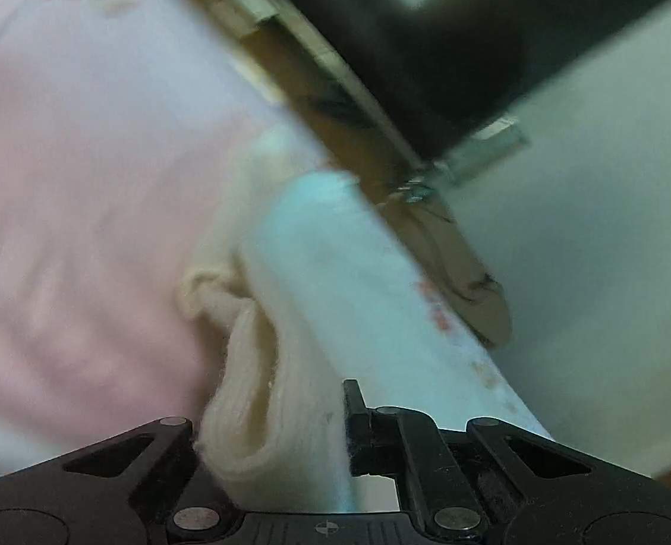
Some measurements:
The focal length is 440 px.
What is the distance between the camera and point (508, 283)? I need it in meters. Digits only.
1.113

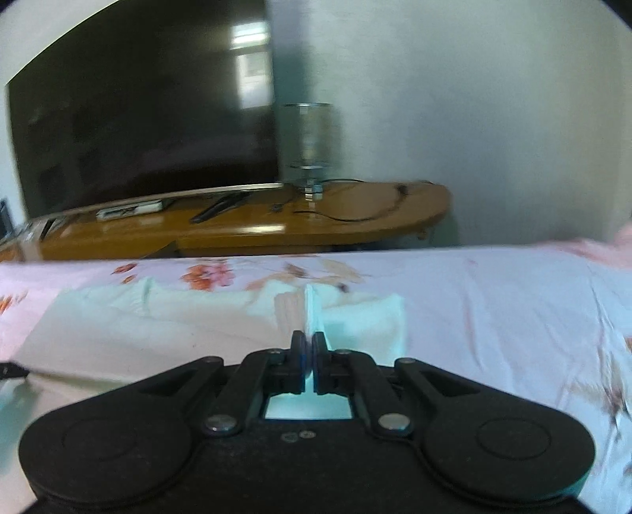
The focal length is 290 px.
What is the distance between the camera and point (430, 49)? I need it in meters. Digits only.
0.699

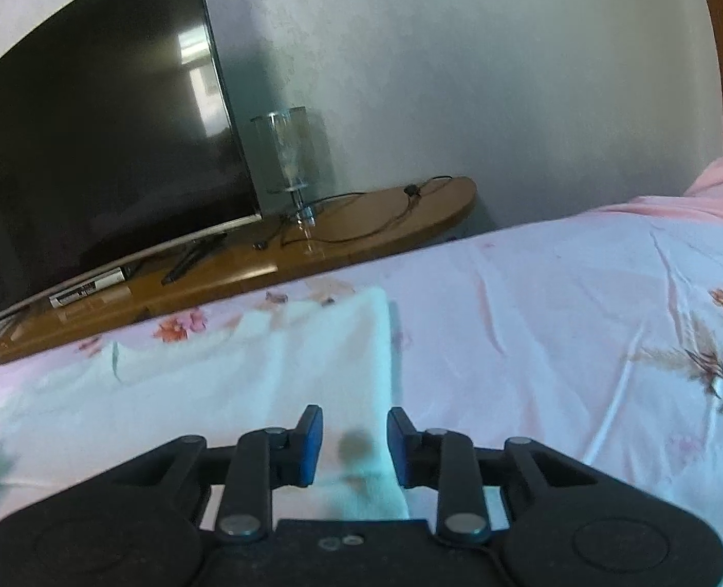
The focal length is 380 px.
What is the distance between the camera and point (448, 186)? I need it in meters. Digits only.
0.908

